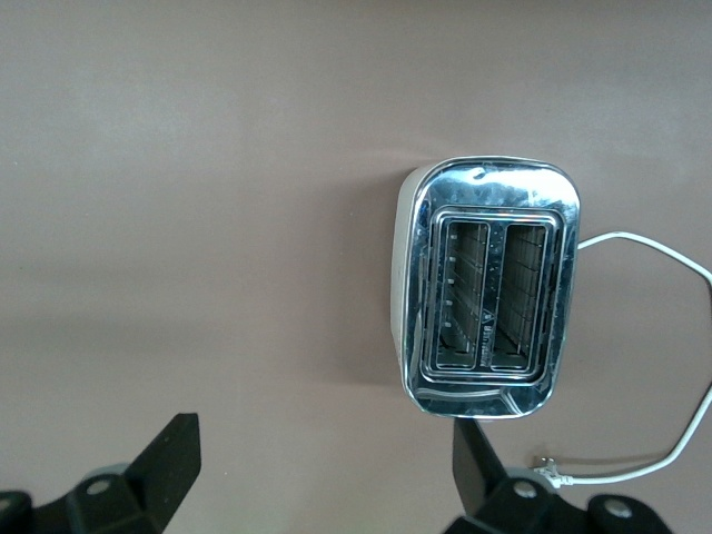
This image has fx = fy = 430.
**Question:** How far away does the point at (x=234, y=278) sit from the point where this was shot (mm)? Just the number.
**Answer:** 572

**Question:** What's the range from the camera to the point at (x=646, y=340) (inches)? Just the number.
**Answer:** 23.2

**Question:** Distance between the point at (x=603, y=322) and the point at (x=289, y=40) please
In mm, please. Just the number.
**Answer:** 548

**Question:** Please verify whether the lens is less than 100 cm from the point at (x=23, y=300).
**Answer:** yes

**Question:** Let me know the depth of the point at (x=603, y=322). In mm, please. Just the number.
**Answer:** 584

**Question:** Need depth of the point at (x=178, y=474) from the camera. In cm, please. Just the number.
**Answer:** 13.5

